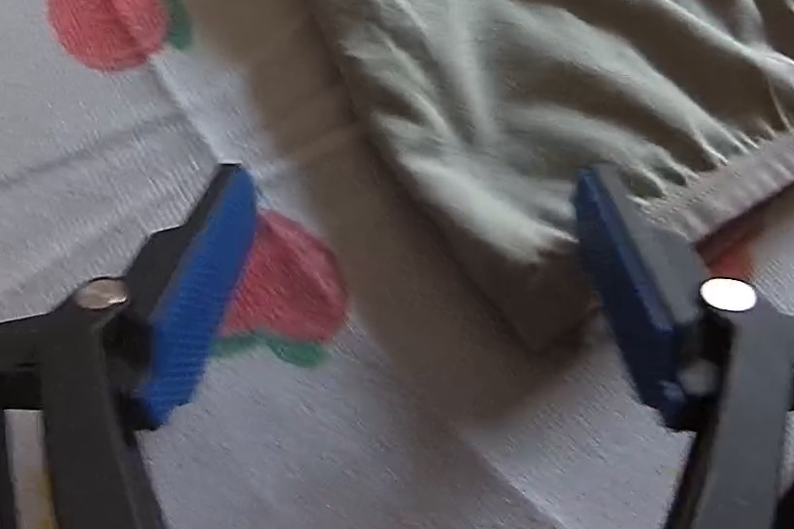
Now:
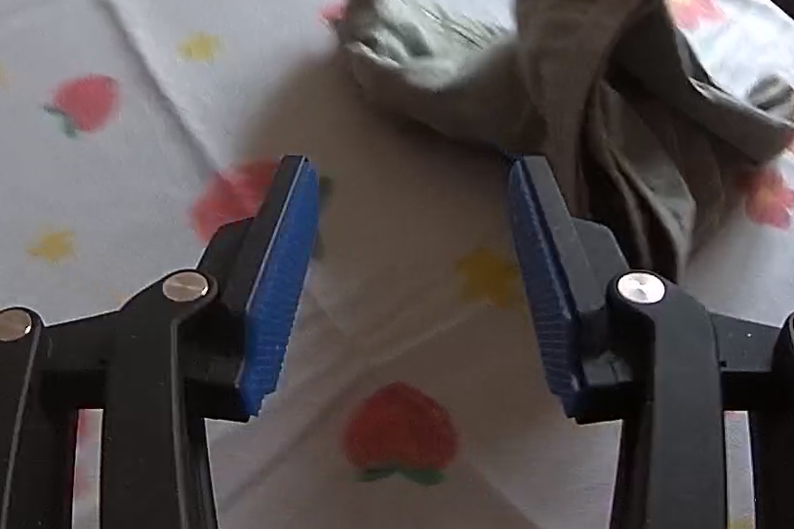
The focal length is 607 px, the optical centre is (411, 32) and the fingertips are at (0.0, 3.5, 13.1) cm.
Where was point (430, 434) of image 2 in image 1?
[311, 292]
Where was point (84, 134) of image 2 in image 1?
out of view
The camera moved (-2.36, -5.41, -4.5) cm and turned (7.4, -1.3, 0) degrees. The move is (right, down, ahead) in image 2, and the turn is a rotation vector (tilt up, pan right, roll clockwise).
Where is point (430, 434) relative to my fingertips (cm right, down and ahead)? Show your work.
Same point in image 1: (311, 292)
Lens distortion: too large to triangulate
Depth by eye ≈ 15.5 cm
Right of the camera ≈ 0.6 cm
Down from the camera ≈ 12.2 cm
From the fingertips = (right, down, depth) - fingertips = (0.6, 12.2, 15.5) - (0.0, 3.5, 13.1) = (0.6, 8.7, 2.4) cm
Would the fingertips close on that exact spot? no
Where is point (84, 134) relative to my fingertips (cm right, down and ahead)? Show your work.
Same point in image 1: out of view, so can't triangulate
Depth by eye ≈ 22.2 cm
Right of the camera ≈ -13.5 cm
Down from the camera ≈ 4.2 cm
From the fingertips = (right, down, depth) - fingertips = (-13.5, 4.2, 22.2) - (0.0, 3.5, 13.1) = (-13.5, 0.7, 9.1) cm
Would the fingertips close on that exact spot? no
